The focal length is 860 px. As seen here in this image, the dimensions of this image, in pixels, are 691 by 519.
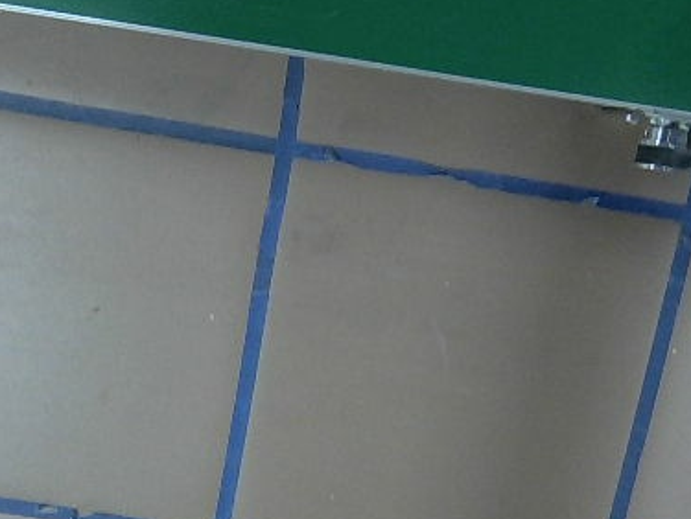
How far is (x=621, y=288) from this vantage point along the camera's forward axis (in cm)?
51.4

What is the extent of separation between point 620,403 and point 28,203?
1.211 feet

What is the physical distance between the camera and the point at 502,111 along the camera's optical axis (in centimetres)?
49.3

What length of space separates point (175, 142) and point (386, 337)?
16.7cm

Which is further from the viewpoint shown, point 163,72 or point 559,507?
point 559,507

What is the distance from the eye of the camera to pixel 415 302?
19.97 inches

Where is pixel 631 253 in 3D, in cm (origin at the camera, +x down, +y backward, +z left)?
(-0.4, -51.1, -16.6)

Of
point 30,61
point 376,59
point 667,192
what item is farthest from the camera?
point 667,192

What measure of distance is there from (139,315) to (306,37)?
0.195 m

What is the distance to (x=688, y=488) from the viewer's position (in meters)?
0.536

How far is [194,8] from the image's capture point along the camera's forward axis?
0.402 meters

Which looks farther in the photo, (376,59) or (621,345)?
(621,345)

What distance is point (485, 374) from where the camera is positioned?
51.7 centimetres

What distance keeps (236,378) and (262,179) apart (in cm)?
11.9

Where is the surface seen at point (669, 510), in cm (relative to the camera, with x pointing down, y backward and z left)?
(15.5, -53.7, -20.0)

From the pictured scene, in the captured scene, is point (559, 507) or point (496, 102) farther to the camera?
point (559, 507)

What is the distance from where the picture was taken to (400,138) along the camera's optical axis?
0.492 m

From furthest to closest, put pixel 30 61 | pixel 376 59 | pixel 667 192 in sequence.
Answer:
pixel 667 192 → pixel 30 61 → pixel 376 59

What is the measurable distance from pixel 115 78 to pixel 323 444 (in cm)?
24.7

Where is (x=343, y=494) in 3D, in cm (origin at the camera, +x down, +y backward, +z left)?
(14.4, -52.3, 0.1)

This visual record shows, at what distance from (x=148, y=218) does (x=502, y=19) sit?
22.1cm

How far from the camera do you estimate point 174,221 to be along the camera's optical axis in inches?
19.33

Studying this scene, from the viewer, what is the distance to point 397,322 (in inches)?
20.02
